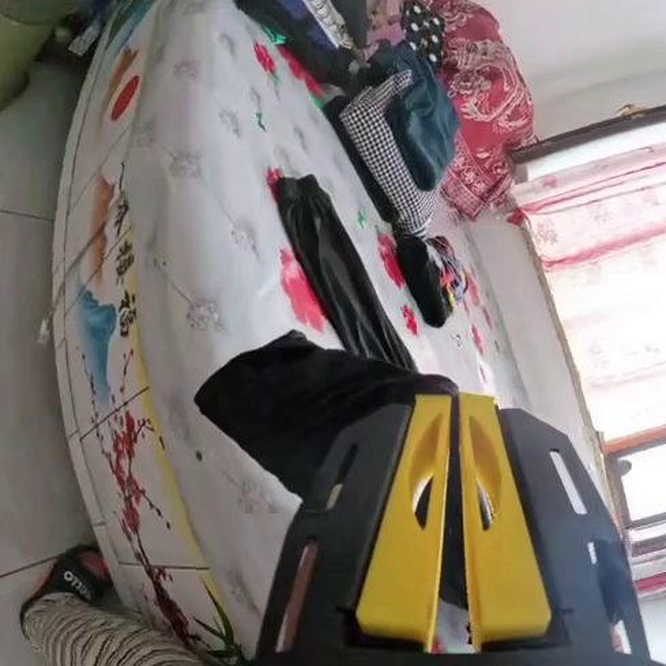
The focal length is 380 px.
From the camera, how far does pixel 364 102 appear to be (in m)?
0.785

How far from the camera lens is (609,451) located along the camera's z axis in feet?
5.735

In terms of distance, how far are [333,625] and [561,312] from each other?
1.984 m

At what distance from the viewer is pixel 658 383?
4.589 ft

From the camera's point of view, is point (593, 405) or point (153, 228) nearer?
point (153, 228)

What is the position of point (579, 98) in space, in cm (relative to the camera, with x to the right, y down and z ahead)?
(107.1, -120.8, 142.5)

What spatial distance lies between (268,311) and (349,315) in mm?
149

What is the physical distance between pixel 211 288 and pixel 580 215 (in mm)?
1870

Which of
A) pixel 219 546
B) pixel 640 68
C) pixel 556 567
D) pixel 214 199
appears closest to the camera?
pixel 556 567

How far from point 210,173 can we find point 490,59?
4.284 ft

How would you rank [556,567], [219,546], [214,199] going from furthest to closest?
[214,199] → [219,546] → [556,567]

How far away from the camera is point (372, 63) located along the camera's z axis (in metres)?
0.885

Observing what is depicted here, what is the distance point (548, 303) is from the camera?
1.751 m

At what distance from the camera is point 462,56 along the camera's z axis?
1.175 metres

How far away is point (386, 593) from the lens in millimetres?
59

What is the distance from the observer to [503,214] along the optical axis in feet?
6.349

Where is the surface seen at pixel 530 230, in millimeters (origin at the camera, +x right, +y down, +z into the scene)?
(969, -558, 1754)

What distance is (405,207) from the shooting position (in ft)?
2.906

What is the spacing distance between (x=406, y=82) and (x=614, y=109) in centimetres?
129.5

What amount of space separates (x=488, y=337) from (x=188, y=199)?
134.6cm

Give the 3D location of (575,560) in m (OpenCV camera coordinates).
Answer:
(0.043, 0.043, 0.053)

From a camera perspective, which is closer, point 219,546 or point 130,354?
point 219,546

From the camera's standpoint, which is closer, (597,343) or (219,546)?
(219,546)
